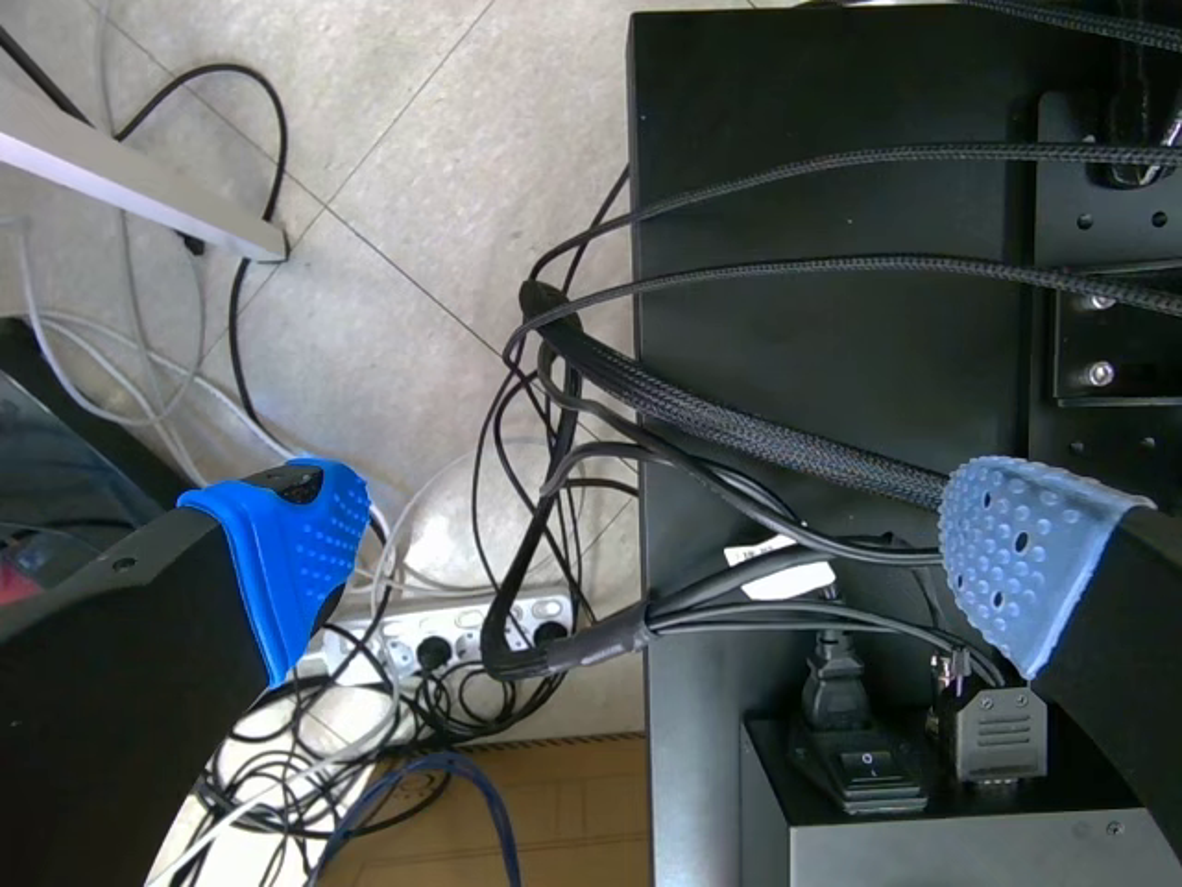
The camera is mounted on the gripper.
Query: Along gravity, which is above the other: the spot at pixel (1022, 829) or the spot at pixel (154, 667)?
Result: the spot at pixel (154, 667)
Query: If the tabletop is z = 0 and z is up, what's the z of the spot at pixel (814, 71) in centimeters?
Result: 0.0 cm
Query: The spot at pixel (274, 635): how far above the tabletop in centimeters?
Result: 22.0 cm
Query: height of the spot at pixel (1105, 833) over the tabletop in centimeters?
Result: 8.0 cm
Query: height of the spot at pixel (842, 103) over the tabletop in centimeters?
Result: 0.0 cm
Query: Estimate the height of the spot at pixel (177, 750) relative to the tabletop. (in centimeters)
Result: 23.5 cm
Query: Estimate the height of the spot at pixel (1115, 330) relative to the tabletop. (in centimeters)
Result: 1.7 cm
